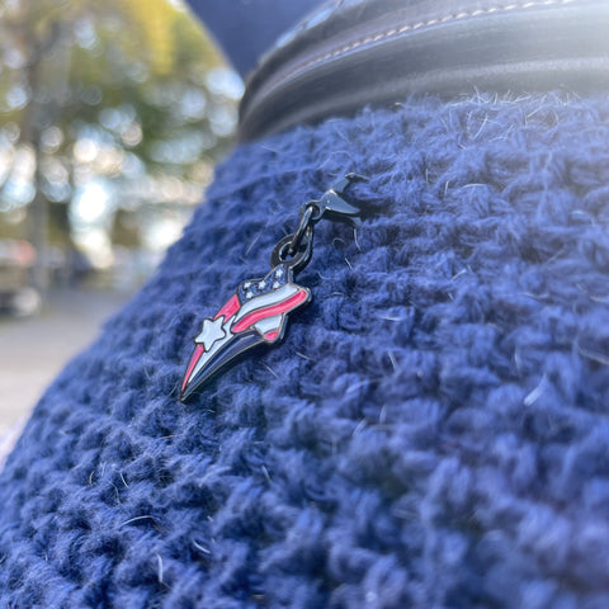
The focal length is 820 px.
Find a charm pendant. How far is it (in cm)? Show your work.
Pixel: (264, 296)
Edge pixels: (183, 400), (360, 176)
Apparent size = sqrt((360 - 183)**2 + (400 - 176)**2) = 285 px
Physical size ~ 3.9 cm
Depth = focal length * physical size / apparent size = 820 * 3.9 / 285 = 11.2 cm
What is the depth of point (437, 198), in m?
0.108
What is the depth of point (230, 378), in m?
0.111
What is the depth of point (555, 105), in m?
0.106
